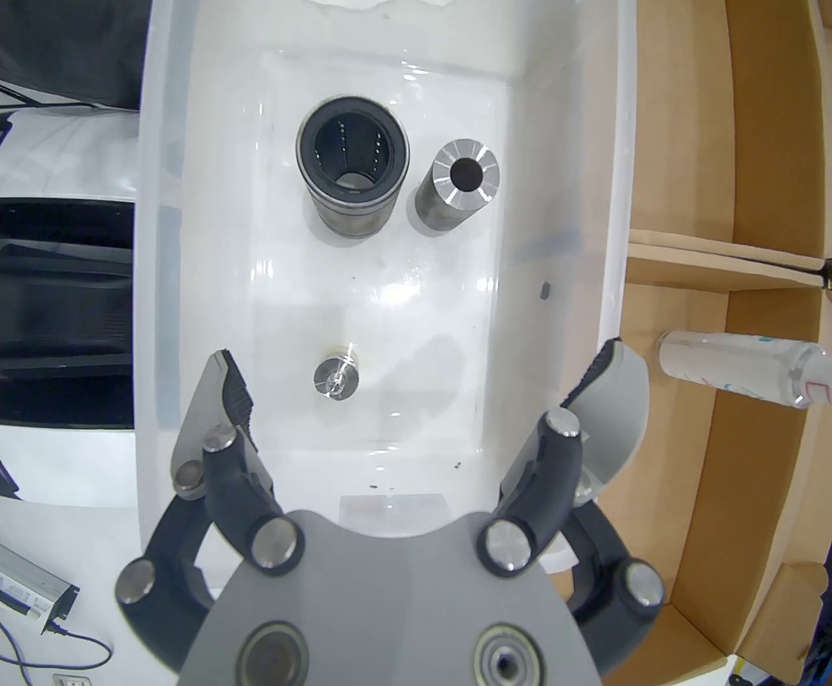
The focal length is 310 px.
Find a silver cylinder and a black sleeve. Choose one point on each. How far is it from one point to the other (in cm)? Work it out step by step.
Silver cylinder: at (455, 184), depth ≈ 17.4 cm
Black sleeve: at (351, 176), depth ≈ 19.6 cm
Offset in the image plane ≈ 6.5 cm
Depth offset = 19.6 - 17.4 = 2.2 cm
Straight-line distance = √(offset in the image plane² + depth offset²) = √(6.5² + 2.2²) = 6.9 cm
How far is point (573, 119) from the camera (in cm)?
15.6
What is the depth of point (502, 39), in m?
0.181
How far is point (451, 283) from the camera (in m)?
0.224
